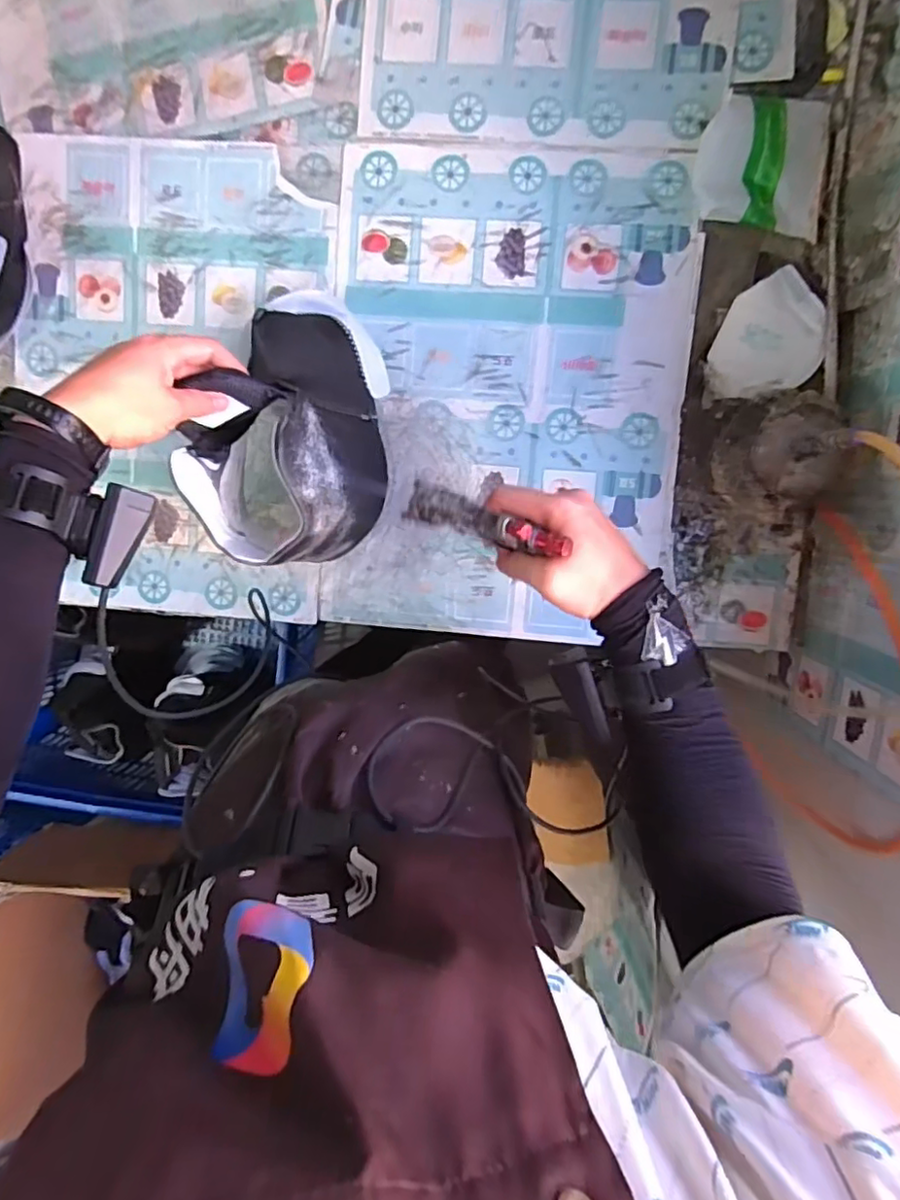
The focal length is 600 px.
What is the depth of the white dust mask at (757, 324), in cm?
63.8
